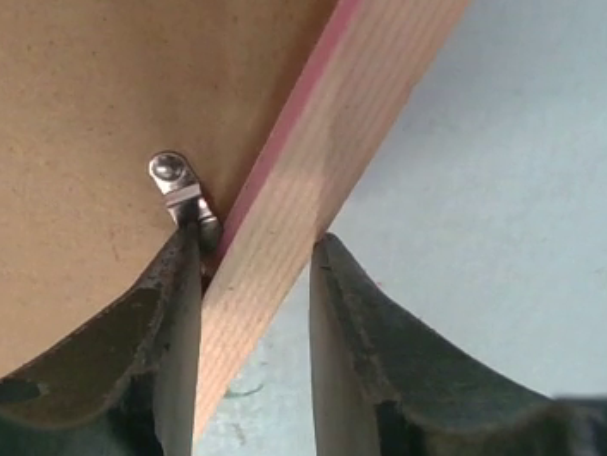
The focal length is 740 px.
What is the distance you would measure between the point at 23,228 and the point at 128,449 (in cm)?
10.1

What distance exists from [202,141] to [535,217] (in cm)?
7.5

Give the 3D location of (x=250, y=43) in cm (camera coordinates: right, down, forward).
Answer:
(-1.0, -3.2, 12.8)

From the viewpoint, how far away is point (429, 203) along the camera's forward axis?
0.523 feet

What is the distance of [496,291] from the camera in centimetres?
17.9

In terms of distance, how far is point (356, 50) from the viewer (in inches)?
4.94

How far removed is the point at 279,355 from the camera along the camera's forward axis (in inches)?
7.49

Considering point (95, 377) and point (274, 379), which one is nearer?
point (95, 377)

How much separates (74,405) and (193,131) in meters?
0.080

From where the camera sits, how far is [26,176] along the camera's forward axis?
14.3 cm

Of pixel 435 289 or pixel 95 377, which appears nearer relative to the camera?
pixel 95 377

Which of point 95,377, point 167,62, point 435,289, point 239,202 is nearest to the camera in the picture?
point 95,377

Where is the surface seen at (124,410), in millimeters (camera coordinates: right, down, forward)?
(-16, 16, 67)

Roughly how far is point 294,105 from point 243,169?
0.019 metres

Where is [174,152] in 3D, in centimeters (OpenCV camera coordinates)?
(-2.5, -1.5, 14.2)

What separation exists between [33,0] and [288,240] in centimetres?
6.8

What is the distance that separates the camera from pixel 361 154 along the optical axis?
0.140 metres

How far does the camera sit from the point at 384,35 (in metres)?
0.124

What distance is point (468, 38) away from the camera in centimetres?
13.3

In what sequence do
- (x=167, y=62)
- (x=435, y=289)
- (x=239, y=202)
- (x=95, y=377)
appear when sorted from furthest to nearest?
(x=435, y=289), (x=239, y=202), (x=167, y=62), (x=95, y=377)

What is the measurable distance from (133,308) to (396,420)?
0.049 m

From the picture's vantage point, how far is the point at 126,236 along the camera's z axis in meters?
0.157

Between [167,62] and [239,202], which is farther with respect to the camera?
[239,202]
